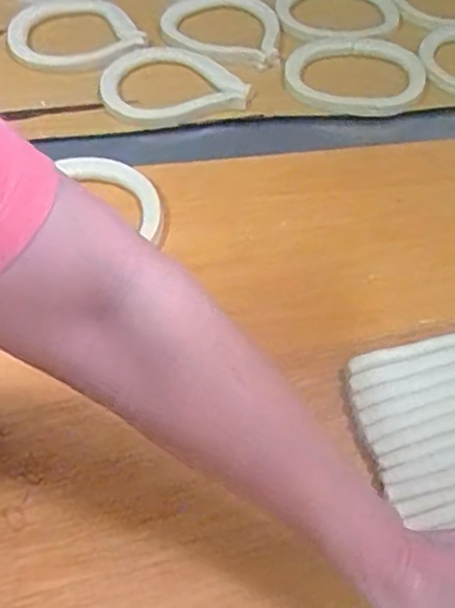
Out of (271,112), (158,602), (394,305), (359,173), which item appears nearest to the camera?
(158,602)

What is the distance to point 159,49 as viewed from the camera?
81.9 cm

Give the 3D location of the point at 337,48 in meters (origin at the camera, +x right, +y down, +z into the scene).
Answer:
(0.149, -0.343, 0.815)

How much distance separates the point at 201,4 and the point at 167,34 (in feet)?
0.311

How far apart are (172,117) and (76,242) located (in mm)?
511

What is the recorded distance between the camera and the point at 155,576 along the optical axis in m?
0.433

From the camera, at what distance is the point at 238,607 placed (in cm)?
41.6

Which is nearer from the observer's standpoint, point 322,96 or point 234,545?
point 234,545

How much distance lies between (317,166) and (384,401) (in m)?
0.312

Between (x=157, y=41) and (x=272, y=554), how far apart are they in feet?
2.222

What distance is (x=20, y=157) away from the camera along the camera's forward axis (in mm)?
248

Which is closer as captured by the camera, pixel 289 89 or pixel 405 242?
pixel 405 242

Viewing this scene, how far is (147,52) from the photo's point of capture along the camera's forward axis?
0.820m

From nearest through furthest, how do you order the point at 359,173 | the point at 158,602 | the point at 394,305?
1. the point at 158,602
2. the point at 394,305
3. the point at 359,173

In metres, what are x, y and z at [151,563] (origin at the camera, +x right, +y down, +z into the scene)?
(-0.051, 0.181, 0.438)

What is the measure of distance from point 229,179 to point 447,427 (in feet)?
1.167

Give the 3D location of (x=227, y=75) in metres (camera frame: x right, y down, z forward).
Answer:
(0.003, -0.283, 0.773)

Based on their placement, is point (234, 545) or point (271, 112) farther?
point (271, 112)

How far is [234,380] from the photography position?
0.303m

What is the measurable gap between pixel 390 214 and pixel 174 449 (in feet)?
1.386

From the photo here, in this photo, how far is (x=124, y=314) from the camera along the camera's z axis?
0.286 metres

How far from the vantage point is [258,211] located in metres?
0.651

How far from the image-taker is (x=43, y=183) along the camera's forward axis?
0.839ft
